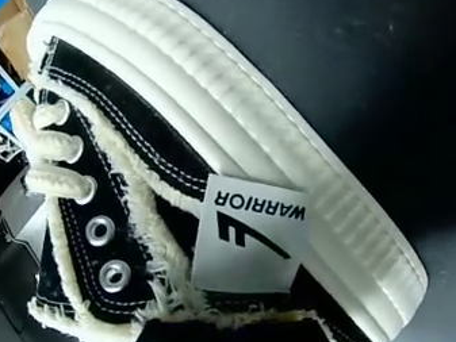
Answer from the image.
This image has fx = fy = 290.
(1) How wide must the gripper open to fit around the white label at (253,238)?
Solution: 1.4 in
